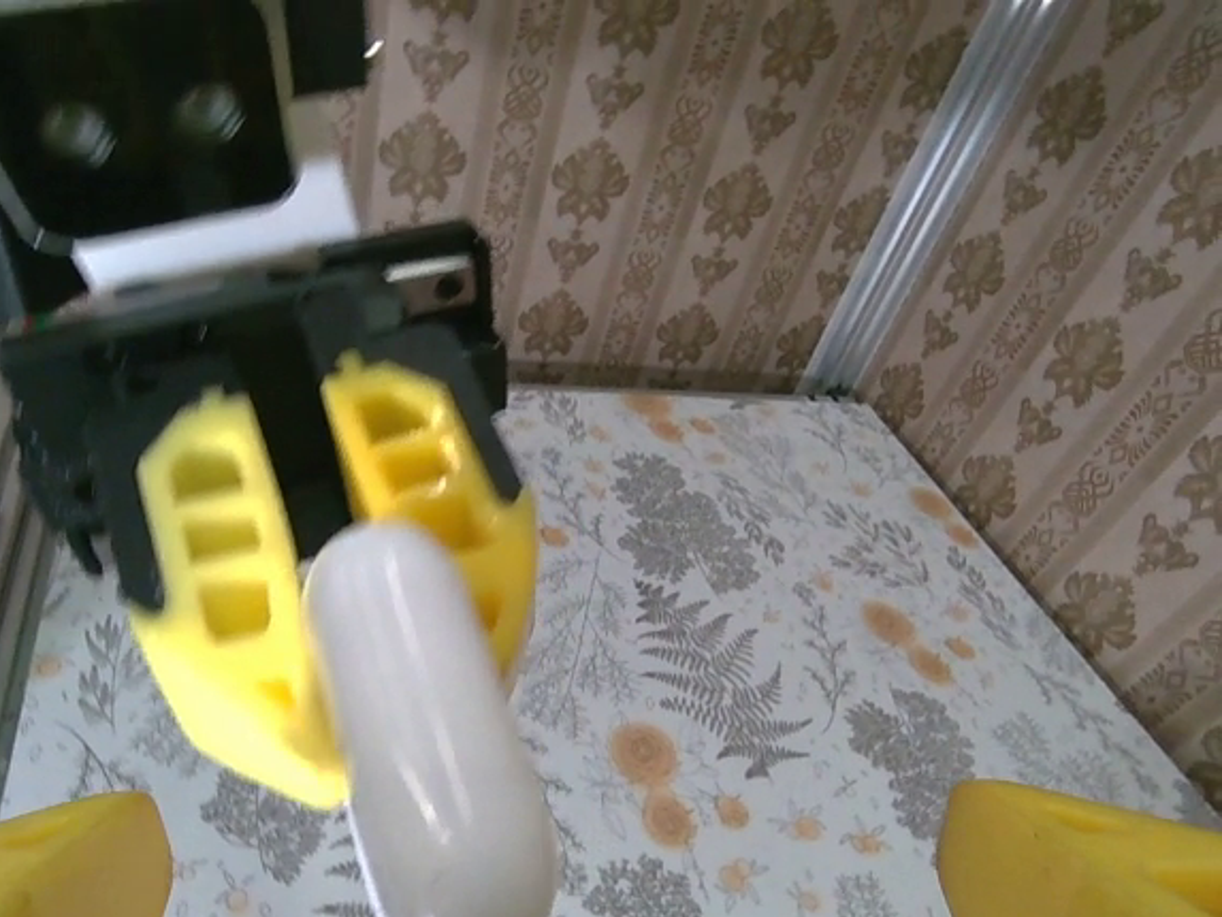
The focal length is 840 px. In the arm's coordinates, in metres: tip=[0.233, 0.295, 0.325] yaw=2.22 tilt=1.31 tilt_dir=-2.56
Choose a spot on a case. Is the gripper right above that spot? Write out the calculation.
Case: pixel (431, 745)
Where the gripper would land: (530, 882)
Error right in the picture ≈ -0.015 m
Error up in the picture ≈ 0.012 m
Picture right, in the arm's axes = (cos(yaw), sin(yaw)) = (cos(2.22), sin(2.22)) = (-0.605, 0.797)
Picture up, in the arm's axes = (-sin(yaw), cos(yaw)) = (-0.797, -0.605)
Move = error right * picture right + error up * picture up = -0.015 * (-0.605, 0.797) + 0.012 * (-0.797, -0.605) = (0.000, -0.019) m
Target = tip + move = (0.233, 0.295) + (0.000, -0.019) = (0.233, 0.276) m
Length of the move = sqrt(0.000^2 + (-0.019)^2) = 0.019 m
Lined up (within 0.02 m)? 0.019 < 0.02, so yes
